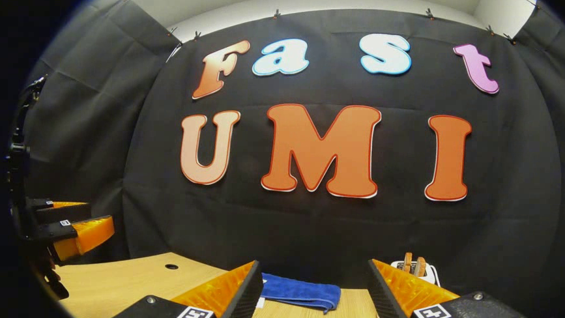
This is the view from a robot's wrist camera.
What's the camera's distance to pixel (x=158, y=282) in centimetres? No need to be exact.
Somewhere near 48 cm.
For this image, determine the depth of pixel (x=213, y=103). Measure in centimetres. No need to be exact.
The camera is 81 cm from pixel (x=213, y=103).
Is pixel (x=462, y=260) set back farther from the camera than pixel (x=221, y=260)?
No.
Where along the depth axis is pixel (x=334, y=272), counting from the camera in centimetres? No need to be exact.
Its depth is about 56 cm.
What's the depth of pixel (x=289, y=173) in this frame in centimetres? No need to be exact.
Pixel (x=289, y=173) sits about 63 cm away.
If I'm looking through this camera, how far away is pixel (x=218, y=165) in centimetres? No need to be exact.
Approximately 73 cm.
